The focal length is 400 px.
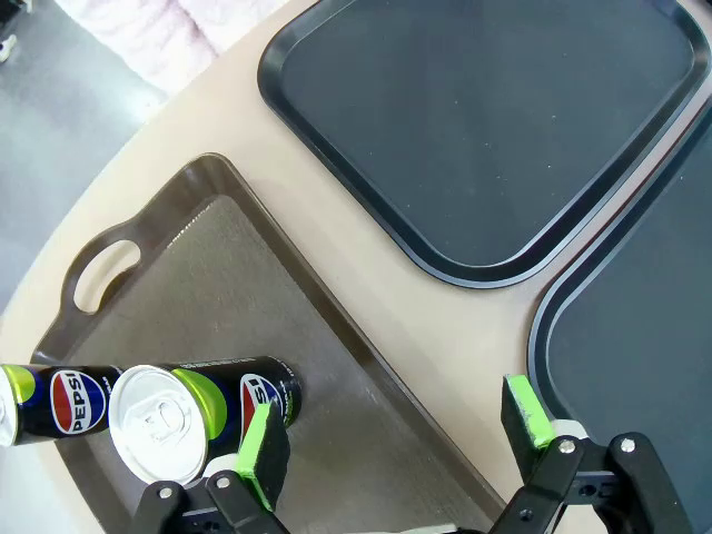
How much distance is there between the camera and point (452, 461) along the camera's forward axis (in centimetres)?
22.6

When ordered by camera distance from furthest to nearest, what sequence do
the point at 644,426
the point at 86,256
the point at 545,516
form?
the point at 86,256, the point at 644,426, the point at 545,516

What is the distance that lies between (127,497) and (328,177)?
309mm

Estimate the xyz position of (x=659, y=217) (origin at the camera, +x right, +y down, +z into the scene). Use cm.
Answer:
(20.2, -4.8, 22.1)

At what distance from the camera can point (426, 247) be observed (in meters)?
0.245

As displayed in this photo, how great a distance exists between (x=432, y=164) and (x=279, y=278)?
4.93 inches

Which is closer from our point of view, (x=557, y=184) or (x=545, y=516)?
(x=545, y=516)

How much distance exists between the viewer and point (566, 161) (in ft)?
0.772

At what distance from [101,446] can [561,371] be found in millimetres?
361

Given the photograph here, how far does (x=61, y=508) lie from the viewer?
283 millimetres

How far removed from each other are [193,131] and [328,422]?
0.246 metres

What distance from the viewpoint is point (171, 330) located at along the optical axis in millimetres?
272

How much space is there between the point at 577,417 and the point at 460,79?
0.240m

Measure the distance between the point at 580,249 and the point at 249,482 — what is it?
0.227 meters

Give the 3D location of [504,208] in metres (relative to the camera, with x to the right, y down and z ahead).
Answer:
(0.089, -0.050, 0.240)

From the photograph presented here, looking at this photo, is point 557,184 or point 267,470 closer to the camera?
point 267,470

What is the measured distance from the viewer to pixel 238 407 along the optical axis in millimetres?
166

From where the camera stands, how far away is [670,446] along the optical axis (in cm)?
20.3

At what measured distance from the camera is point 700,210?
0.703 feet

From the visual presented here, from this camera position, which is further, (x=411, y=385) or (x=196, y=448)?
(x=411, y=385)

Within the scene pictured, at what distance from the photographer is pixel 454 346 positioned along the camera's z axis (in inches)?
9.41

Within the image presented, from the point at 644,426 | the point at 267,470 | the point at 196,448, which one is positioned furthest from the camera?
the point at 644,426

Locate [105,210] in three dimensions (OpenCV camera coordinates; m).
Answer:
(-0.228, -0.067, 0.299)
